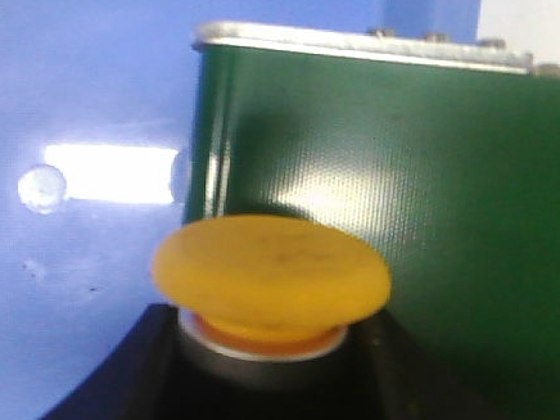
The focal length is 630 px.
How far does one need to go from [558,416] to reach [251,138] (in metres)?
0.10

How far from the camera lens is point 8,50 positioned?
8.37 inches

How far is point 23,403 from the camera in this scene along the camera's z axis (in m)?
0.22

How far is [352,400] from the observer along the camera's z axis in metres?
0.11

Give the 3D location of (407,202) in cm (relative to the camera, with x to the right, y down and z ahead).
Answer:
(3.2, -0.2, 15.8)

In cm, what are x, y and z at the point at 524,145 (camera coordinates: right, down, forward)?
(6.1, -1.6, 15.8)

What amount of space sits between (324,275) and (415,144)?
60 millimetres

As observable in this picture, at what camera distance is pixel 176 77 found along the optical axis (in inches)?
8.52

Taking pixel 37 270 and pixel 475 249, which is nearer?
pixel 475 249

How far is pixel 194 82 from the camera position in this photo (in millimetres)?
217

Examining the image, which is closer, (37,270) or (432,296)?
(432,296)

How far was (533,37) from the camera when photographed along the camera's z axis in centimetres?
22.4

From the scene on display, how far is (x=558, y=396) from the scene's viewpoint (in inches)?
6.36

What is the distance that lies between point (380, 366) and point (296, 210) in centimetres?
6.4

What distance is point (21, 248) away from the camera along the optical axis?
0.21 metres

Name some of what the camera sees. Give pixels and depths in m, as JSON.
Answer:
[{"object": "green conveyor belt", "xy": [468, 294], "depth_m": 0.159}, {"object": "button", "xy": [270, 271], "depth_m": 0.109}]

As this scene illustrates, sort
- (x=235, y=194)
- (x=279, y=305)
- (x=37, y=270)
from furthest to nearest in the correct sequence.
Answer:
1. (x=37, y=270)
2. (x=235, y=194)
3. (x=279, y=305)

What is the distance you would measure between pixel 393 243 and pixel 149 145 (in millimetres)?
99
